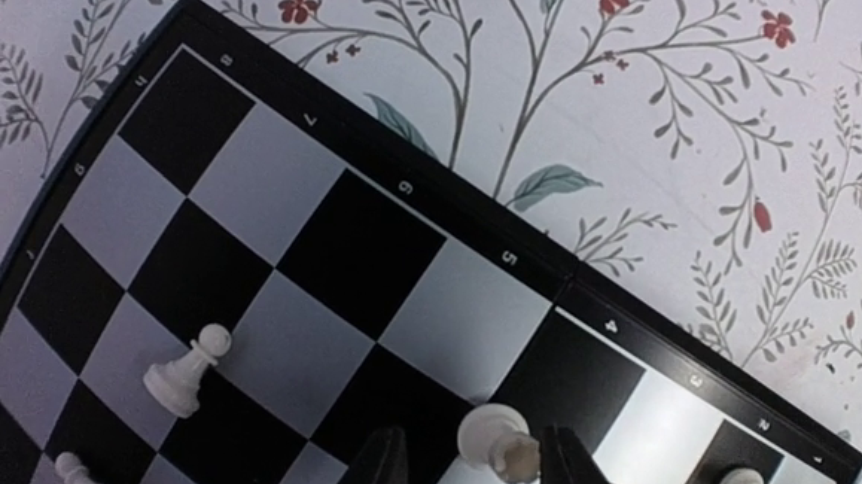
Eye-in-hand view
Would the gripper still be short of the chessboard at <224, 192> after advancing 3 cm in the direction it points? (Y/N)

Y

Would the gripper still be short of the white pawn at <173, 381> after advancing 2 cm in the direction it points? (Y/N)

N

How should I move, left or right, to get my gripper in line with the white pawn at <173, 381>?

left

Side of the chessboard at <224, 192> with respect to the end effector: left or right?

left

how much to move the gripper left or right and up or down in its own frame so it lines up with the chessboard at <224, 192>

left: 6.5 cm, up: 3.5 cm

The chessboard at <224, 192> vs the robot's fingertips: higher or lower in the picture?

higher

